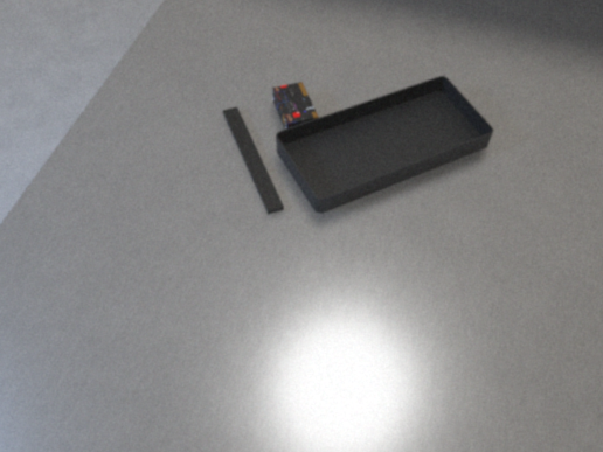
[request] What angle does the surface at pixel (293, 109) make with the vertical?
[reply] 90 degrees.
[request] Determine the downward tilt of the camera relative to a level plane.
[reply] 54 degrees.
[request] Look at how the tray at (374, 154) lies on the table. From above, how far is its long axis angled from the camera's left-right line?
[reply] 27 degrees.
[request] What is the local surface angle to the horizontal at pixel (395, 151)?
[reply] 0 degrees.
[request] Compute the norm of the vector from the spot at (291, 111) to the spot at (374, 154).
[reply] 0.128 m.
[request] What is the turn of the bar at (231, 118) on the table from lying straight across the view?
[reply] 69 degrees.
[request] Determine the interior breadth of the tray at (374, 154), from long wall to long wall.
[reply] 0.123 m.
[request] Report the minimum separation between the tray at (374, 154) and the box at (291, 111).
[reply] 0.005 m.
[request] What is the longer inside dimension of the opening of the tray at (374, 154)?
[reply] 0.271 m.
